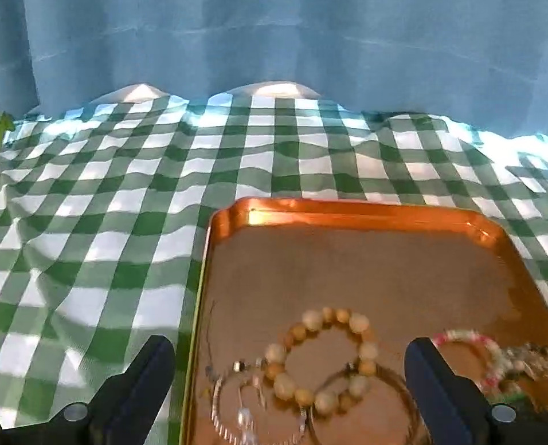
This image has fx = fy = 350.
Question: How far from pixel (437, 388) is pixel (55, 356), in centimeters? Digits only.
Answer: 21.8

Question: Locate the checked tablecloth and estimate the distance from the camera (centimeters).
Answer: (18, 270), 23.8 centimetres

